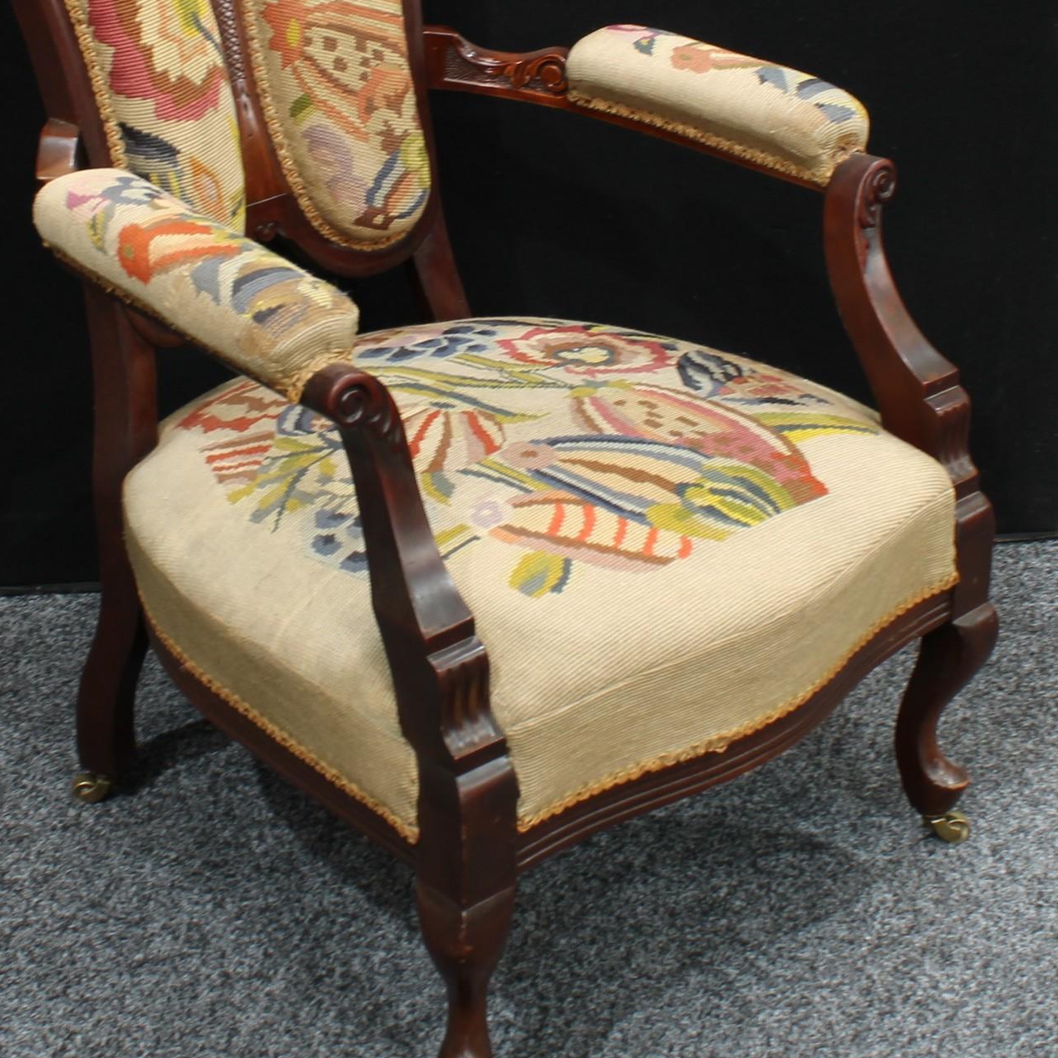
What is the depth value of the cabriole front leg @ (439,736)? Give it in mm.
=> 1771 mm or so.
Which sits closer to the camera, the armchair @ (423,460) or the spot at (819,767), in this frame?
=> the armchair @ (423,460)
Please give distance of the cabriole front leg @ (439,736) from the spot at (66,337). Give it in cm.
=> Close to 99.5 cm.
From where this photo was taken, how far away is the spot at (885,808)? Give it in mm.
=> Estimated at 2285 mm.
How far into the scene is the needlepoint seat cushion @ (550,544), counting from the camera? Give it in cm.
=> The needlepoint seat cushion @ (550,544) sits about 184.7 cm away.
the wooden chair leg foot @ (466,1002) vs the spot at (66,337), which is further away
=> The spot at (66,337), I'd say.
